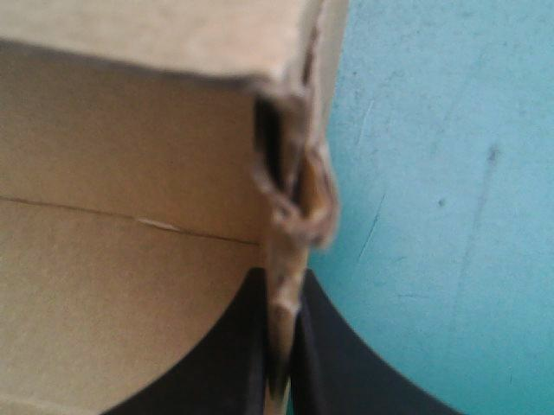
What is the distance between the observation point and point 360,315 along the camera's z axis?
24.4cm

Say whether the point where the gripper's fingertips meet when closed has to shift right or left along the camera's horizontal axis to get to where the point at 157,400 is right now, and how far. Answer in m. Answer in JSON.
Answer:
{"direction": "left", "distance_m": 0.018}

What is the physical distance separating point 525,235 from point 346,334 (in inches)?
7.54

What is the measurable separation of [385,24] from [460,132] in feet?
0.235

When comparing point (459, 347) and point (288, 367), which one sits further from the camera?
point (459, 347)

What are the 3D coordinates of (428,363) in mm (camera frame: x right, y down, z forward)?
(86, 99, 242)

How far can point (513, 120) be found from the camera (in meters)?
0.231

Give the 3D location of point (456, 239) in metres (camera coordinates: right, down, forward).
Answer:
(0.100, 0.029, 0.238)

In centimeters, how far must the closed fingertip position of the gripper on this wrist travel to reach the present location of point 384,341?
14.6

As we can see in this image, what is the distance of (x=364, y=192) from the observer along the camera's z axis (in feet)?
0.790

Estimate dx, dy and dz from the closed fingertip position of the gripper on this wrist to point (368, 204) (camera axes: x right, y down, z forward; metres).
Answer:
(0.051, -0.023, 0.119)

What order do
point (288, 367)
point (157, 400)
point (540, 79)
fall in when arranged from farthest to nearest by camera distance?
point (540, 79), point (288, 367), point (157, 400)

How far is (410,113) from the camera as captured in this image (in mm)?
236

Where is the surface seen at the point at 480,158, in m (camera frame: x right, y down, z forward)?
(0.111, -0.016, 0.234)

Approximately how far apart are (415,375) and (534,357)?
0.065 m

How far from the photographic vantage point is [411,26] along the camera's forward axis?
234 millimetres

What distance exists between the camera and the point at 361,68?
0.780 feet

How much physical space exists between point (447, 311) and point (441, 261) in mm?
28

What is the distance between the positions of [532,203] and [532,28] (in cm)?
9.3

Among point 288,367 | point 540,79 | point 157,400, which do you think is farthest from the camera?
point 540,79

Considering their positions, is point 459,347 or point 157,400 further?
point 459,347

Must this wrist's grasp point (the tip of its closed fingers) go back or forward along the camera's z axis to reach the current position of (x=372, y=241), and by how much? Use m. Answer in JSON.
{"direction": "forward", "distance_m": 0.119}

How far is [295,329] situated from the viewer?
0.306 ft

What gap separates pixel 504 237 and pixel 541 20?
0.117m

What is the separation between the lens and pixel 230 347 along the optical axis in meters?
0.079

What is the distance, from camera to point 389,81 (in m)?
0.237
